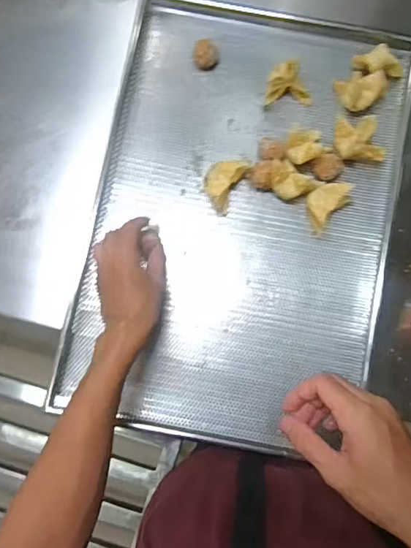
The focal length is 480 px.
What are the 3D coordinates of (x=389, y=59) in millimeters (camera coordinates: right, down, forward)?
(260, -304, 673)

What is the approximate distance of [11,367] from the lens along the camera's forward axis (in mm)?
1722

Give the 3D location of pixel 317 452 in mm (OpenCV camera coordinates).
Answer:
(95, 153, 405)

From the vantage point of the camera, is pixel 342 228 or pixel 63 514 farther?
pixel 342 228

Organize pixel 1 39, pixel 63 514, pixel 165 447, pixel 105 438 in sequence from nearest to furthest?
1. pixel 63 514
2. pixel 105 438
3. pixel 1 39
4. pixel 165 447

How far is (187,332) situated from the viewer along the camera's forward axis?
0.676 meters

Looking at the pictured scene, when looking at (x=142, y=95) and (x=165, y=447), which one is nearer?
(x=142, y=95)

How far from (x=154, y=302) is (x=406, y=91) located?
1.552 feet

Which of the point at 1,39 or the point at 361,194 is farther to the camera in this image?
the point at 1,39

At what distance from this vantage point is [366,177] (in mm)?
690

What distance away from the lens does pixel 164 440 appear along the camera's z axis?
2.876ft

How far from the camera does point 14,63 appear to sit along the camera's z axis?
2.535 feet

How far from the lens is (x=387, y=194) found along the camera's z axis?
676 millimetres

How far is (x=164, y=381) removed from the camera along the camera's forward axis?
2.161 ft

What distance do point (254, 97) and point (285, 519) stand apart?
22.22 inches

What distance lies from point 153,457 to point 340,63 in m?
0.727

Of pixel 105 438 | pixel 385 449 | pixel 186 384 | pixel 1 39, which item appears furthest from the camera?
pixel 1 39

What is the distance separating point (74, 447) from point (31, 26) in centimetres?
66.8

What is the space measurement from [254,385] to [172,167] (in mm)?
334

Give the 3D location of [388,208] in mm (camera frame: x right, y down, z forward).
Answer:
(260, -93, 673)

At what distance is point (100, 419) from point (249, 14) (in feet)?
2.064

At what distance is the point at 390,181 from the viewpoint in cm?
67.7

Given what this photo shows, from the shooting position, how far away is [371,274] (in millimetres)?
660
